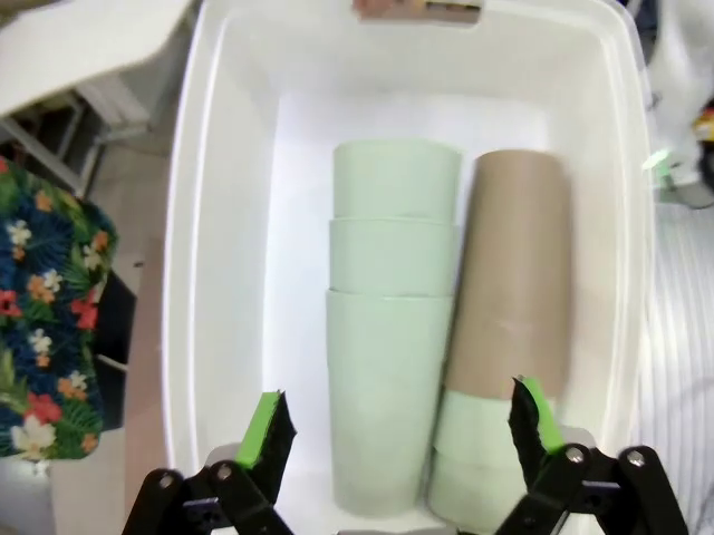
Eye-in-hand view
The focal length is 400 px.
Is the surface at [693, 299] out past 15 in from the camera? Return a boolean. True
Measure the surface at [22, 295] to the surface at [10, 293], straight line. 2.0 cm.
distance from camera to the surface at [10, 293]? 35.3 cm.
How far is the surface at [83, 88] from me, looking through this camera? 152.2 cm.
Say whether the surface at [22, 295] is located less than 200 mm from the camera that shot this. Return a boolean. False
